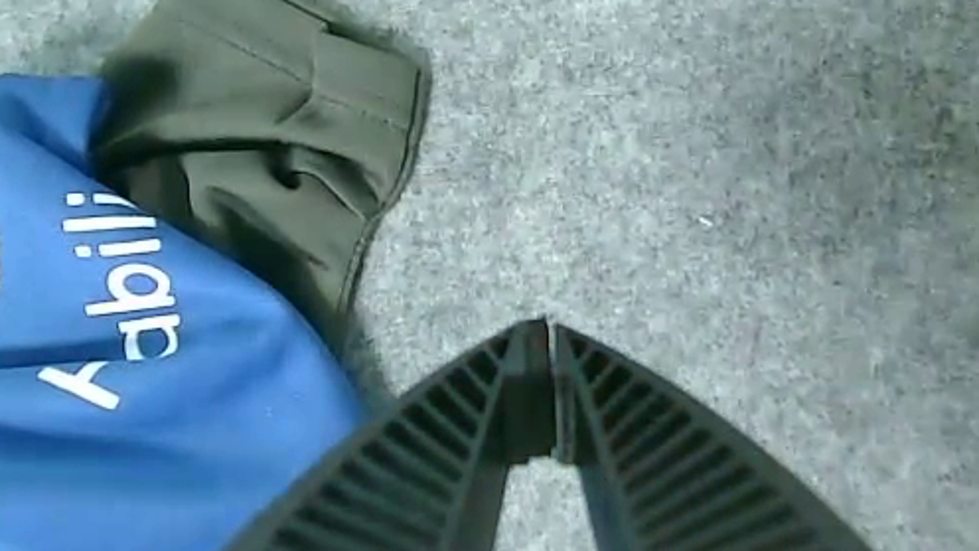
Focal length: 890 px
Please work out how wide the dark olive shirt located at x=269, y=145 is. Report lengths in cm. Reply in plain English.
I'd say 8.3 cm.

